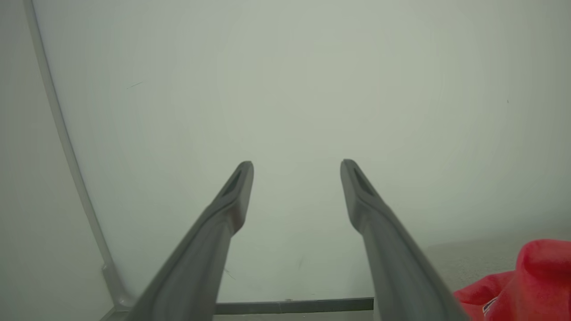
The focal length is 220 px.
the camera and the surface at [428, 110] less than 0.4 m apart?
No.
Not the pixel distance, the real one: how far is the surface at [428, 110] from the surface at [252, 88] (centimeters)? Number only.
45.9
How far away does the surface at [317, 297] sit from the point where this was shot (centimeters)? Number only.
77.7
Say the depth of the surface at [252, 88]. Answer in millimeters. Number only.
611
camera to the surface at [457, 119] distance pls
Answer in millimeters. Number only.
550
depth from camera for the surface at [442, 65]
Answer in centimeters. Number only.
52.3
